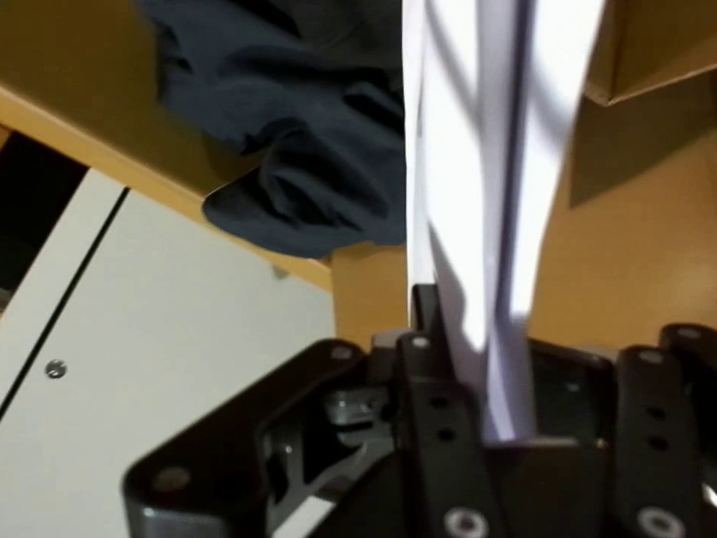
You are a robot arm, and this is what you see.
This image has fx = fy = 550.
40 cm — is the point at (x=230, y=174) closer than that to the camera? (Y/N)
N.
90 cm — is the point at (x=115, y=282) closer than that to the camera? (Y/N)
N.
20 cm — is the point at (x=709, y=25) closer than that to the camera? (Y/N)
N.
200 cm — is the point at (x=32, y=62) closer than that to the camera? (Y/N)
Y.
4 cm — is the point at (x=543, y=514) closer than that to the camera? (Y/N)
N.
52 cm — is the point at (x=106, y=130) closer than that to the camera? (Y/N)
N.
